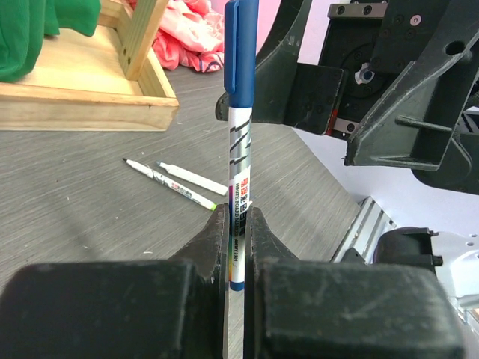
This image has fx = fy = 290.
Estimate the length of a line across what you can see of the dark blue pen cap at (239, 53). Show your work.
Physical size ~ 1.2 cm
Endpoints: (225, 53), (255, 53)
Size in the image = 255 - 225 = 30 px
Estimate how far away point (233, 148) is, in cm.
12.7
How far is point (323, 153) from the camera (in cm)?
66.5
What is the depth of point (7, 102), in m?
0.275
